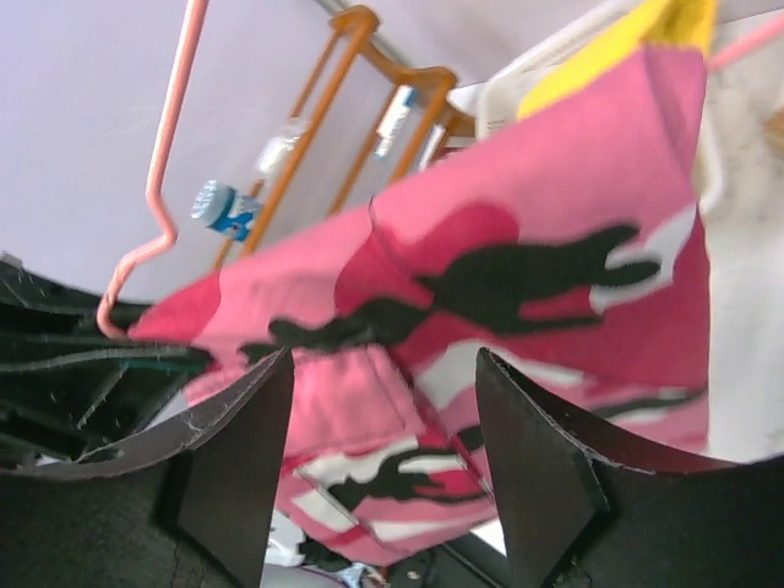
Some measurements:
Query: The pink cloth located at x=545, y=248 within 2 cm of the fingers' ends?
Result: No
